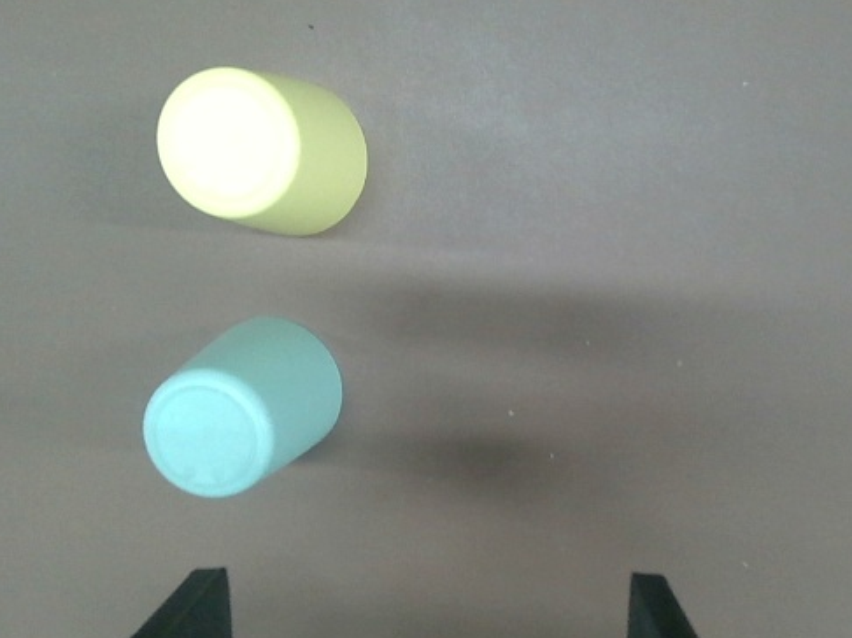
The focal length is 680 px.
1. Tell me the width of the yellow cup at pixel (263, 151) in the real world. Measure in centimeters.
5.9
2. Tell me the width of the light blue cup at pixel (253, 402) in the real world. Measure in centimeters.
6.2
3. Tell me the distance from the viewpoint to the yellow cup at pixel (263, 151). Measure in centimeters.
25.8
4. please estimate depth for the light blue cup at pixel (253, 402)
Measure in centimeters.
27.7
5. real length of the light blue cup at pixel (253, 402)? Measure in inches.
3.9
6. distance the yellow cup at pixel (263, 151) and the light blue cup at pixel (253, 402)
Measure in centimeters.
10.0
